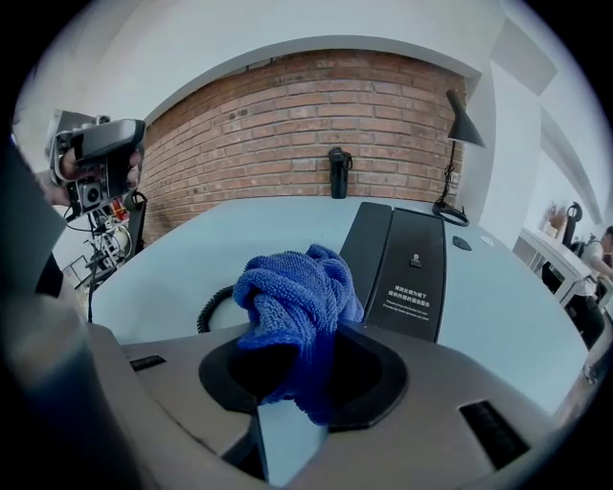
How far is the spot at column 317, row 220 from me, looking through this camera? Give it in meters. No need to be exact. 0.42 m
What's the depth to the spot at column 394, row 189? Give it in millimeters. 595 mm
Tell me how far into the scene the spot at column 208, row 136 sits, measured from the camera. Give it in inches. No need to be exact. 24 in
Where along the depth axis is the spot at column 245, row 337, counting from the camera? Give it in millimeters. 68 mm
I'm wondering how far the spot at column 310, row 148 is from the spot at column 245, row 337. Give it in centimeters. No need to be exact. 71 cm
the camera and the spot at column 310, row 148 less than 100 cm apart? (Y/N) Y
